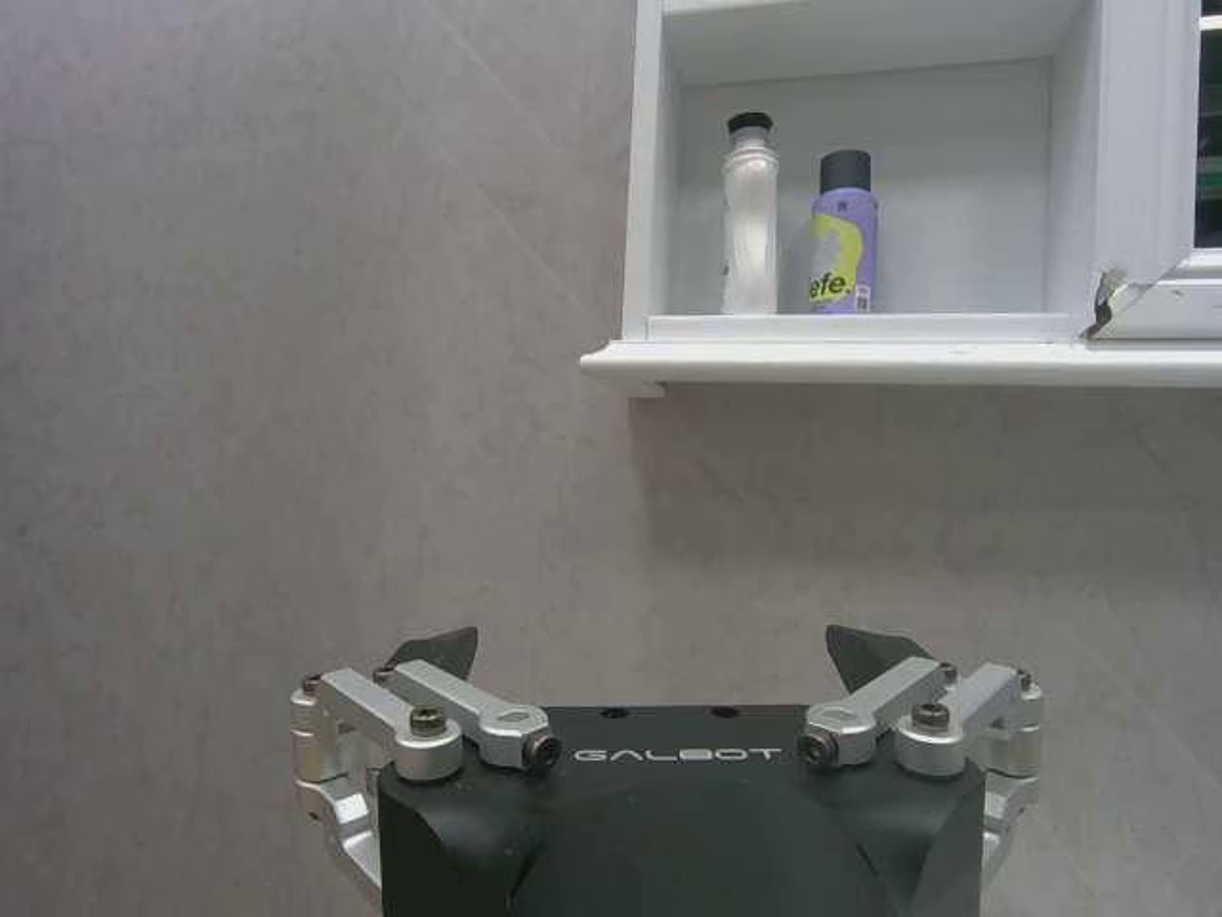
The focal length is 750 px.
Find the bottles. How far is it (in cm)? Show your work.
Pixel: (753, 214)
Edges: (750, 312), (752, 111)
Apparent span = sqrt((752 - 750)^2 + (312 - 111)^2) = 201 px
True span: about 13.9 cm
Distance from the camera = focal length * true span / apparent span = 750 * 13.9 / 201 = 51.9 cm
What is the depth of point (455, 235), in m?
0.641
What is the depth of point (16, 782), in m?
0.742
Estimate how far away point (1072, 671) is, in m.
0.507
